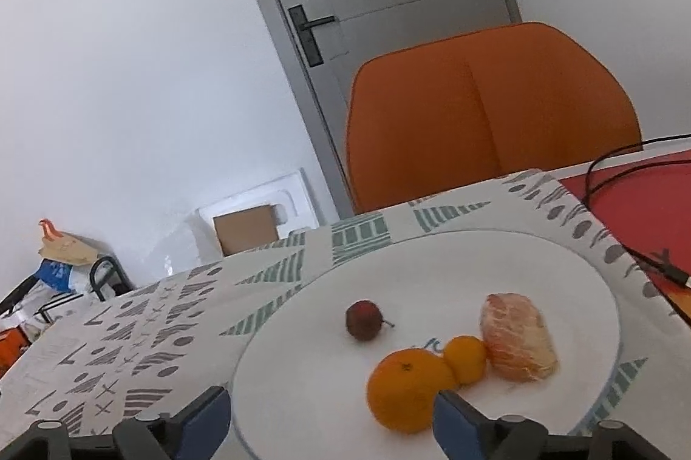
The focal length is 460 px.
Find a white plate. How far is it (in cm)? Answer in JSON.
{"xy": [303, 419], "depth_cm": 23.6}
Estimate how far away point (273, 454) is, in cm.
19.1
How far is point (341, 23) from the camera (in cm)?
139.7
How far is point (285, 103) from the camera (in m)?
1.555
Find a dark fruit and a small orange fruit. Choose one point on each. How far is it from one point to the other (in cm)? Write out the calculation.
Dark fruit: at (364, 317), depth: about 28.0 cm
Small orange fruit: at (405, 383), depth: about 19.9 cm
Difference in the image plane: about 2.8 cm
Depth difference = 28.0 - 19.9 = 8.1 cm
Distance = sqrt(difference in the image plane^2 + depth difference^2) = sqrt(2.8^2 + 8.1^2) = 8.6 cm
